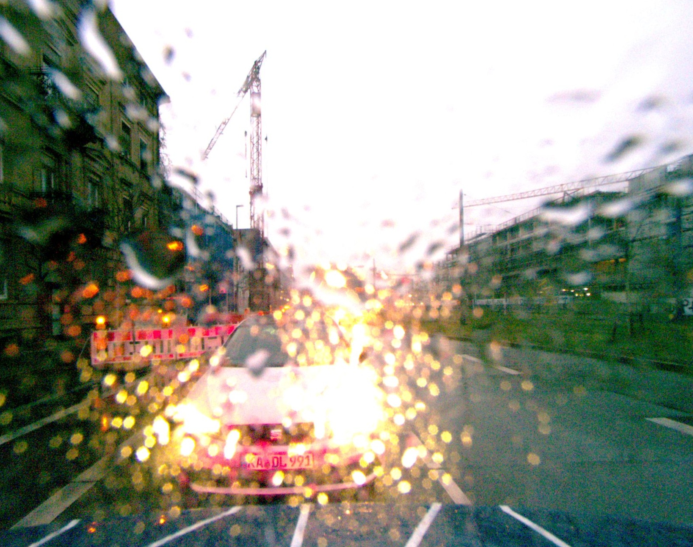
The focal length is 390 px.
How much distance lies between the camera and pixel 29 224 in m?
11.8

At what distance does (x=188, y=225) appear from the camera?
23851 millimetres

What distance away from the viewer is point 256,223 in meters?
38.3

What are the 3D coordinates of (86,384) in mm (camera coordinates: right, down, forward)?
(-6060, 2575, 8132)

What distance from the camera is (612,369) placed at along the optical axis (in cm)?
925

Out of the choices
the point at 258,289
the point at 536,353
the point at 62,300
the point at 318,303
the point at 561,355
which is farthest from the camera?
the point at 258,289

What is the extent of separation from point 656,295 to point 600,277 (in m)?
15.2

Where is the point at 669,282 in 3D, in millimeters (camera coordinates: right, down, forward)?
(42041, 1657, 55866)

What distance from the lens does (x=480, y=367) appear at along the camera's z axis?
9583 millimetres

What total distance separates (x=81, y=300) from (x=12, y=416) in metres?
10.6

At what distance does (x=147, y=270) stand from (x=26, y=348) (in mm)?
10389

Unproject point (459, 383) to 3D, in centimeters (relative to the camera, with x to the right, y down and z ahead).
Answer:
(216, 222, 771)

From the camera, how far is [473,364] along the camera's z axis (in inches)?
397

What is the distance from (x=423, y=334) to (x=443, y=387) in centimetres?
1055

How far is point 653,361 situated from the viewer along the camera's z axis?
32.1 feet

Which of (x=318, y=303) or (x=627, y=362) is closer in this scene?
(x=627, y=362)

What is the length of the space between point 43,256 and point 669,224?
67980 millimetres

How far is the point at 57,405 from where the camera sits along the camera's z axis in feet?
20.8

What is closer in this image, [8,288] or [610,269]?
[8,288]

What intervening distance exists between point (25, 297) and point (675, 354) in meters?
19.8

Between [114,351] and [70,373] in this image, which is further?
[114,351]

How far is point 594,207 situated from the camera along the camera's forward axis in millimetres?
69915

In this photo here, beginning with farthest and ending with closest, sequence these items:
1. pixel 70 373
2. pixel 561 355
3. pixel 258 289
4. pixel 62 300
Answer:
pixel 258 289 > pixel 62 300 > pixel 561 355 > pixel 70 373
